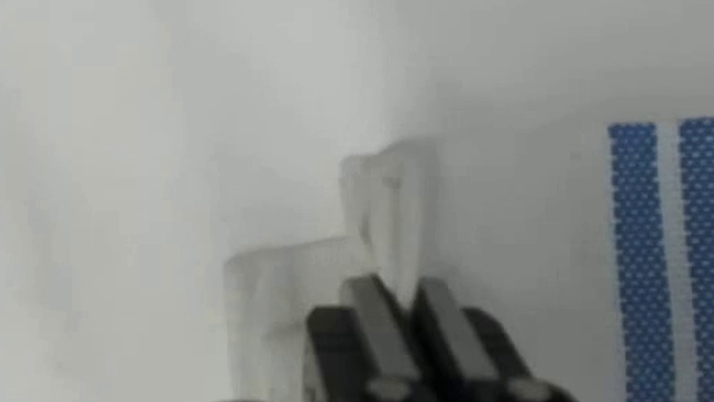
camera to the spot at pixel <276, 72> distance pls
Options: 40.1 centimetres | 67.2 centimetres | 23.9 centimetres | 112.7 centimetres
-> 23.9 centimetres
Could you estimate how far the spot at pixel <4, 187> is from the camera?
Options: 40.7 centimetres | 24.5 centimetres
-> 24.5 centimetres
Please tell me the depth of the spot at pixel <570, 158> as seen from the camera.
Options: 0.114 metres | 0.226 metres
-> 0.226 metres
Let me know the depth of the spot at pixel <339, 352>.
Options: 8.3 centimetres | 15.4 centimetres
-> 15.4 centimetres
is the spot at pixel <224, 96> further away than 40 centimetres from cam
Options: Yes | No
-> No
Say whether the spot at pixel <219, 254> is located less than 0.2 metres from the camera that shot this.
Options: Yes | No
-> No
